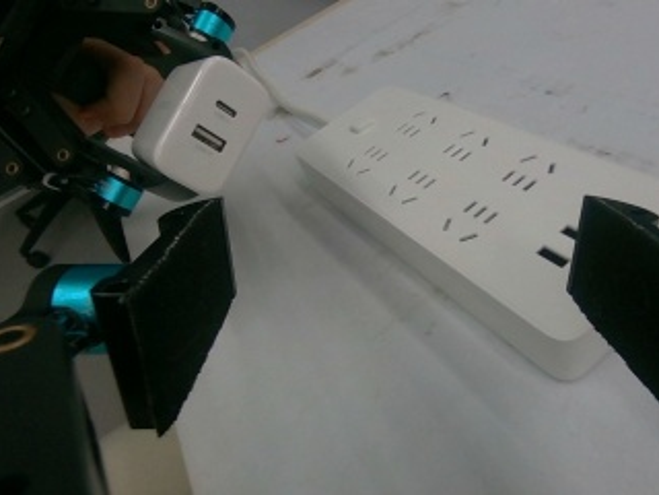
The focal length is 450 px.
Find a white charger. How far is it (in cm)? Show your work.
Pixel: (211, 108)
Edge pixels: (167, 176), (236, 64)
Span in the image = sqrt((236 - 167)^2 + (176 - 64)^2) = 132 px
Physical span ≈ 4.7 cm
Depth = focal length * physical span / span in the image = 450 * 4.7 / 132 = 16.0 cm
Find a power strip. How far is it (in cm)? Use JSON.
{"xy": [464, 190], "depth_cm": 21.6}
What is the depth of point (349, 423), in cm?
18.8
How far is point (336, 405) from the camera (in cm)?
19.5
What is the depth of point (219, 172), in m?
0.164
